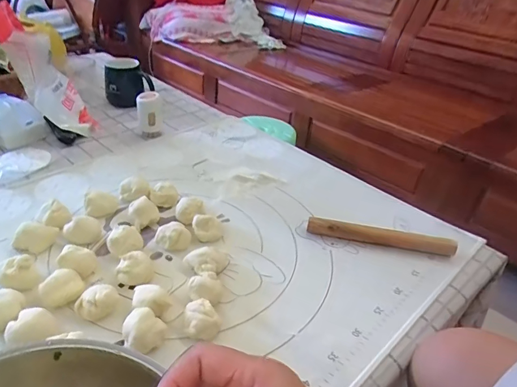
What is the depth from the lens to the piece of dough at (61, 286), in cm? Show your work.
Opposite edges: (42, 305), (78, 273)
Actual span across the line of sight: about 5.8 cm
Span in the image = sqrt((78 - 42)^2 + (305 - 273)^2) = 48 px
Focal length: about 400 px
Distance from the camera = focal length * actual span / span in the image = 400 * 5.8 / 48 = 48.3 cm
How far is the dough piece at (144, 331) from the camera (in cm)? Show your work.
Opposite edges: (144, 307), (144, 354)
Actual span across the line of sight: about 5.1 cm
Span in the image = 354 - 307 = 47 px
Distance from the camera = focal length * actual span / span in the image = 400 * 5.1 / 47 = 43.4 cm
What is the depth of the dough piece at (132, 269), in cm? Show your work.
Opposite edges: (115, 269), (154, 268)
Actual span across the line of sight: about 5.0 cm
Span in the image = sqrt((154 - 115)^2 + (269 - 268)^2) = 39 px
Distance from the camera = focal length * actual span / span in the image = 400 * 5.0 / 39 = 51.3 cm
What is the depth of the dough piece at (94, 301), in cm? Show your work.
Opposite edges: (113, 286), (82, 318)
Actual span across the line of sight: about 5.2 cm
Span in the image = sqrt((113 - 82)^2 + (318 - 286)^2) = 45 px
Distance from the camera = focal length * actual span / span in the image = 400 * 5.2 / 45 = 46.2 cm
